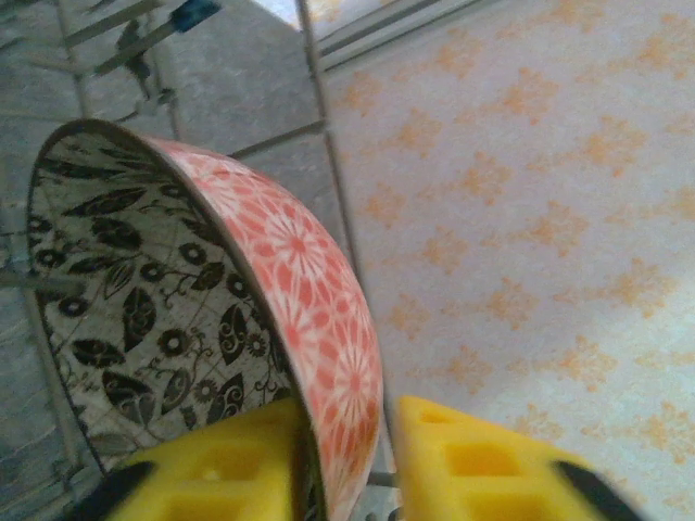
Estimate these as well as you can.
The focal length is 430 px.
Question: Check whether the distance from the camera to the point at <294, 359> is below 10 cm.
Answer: Yes.

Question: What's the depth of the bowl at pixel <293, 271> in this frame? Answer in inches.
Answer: 2.9 in.

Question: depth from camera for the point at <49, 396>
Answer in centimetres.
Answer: 20.6 cm.

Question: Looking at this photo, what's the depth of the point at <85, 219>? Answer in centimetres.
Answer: 13.5 cm.

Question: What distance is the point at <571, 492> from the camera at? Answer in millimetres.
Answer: 57 mm.

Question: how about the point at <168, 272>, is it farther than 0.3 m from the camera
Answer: No.

